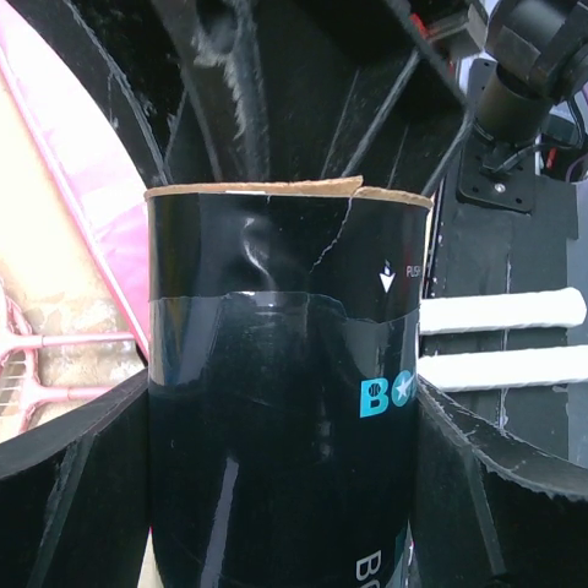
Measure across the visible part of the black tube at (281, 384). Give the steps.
Actual size ~ 5.9 cm
Endpoints: (150, 384), (414, 384)
Apparent size = 414 - 150 = 264 px
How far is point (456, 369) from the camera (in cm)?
33.2
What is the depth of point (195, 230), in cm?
9.1
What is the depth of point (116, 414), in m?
0.10
